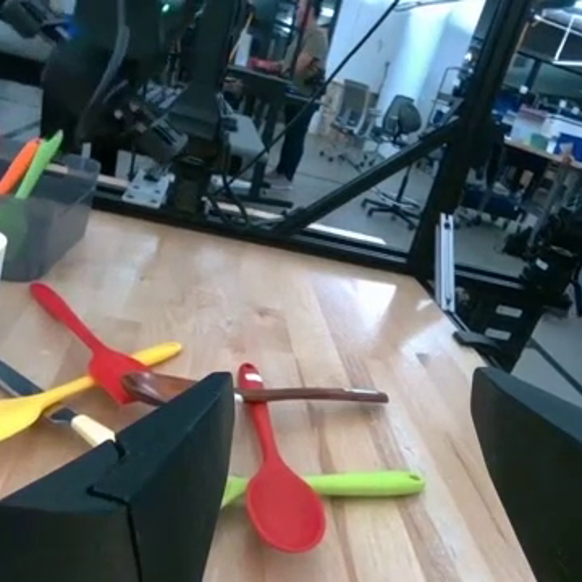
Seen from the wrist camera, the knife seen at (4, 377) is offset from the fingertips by 21 centimetres left.
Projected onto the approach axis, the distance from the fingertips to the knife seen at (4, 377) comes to 21 centimetres.
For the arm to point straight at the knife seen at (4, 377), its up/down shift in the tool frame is 11 centimetres down.
